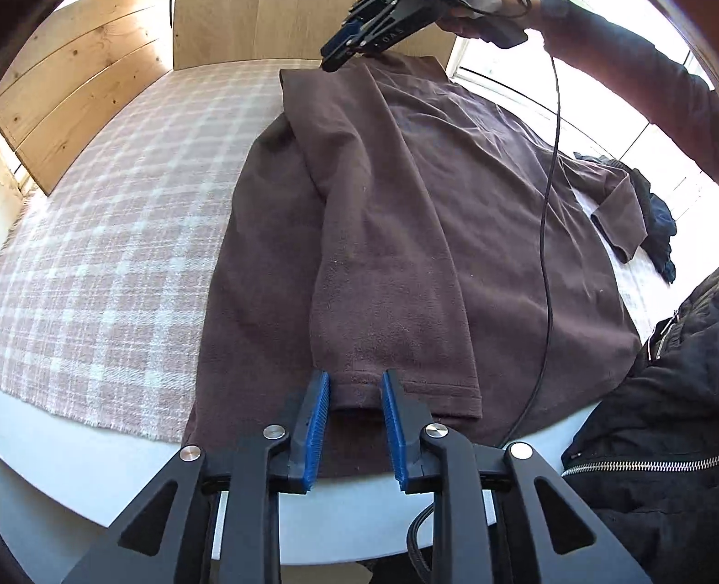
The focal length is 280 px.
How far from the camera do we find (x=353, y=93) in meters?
0.242

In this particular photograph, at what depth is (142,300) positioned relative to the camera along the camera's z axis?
145 mm

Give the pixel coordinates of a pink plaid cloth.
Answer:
[109, 232]

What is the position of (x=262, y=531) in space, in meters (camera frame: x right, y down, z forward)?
(-0.019, 0.046, 0.037)

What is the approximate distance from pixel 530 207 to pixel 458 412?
24.9cm

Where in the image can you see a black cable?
(542, 223)

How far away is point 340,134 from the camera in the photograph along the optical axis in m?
0.202

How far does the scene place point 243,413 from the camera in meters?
0.123

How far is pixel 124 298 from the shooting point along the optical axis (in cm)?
14.2

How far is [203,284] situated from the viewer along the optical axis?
0.525 ft

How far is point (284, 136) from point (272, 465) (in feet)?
0.804

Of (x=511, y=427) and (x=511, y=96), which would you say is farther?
(x=511, y=96)

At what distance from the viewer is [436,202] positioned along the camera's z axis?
231 millimetres

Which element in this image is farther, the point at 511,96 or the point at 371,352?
the point at 511,96

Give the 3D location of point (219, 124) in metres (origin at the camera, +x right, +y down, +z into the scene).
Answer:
(-0.155, -0.191, 0.247)

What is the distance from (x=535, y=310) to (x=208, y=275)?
243mm

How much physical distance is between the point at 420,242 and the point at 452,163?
0.155 m

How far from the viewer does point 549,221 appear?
263mm

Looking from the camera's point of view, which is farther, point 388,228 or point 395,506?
point 388,228
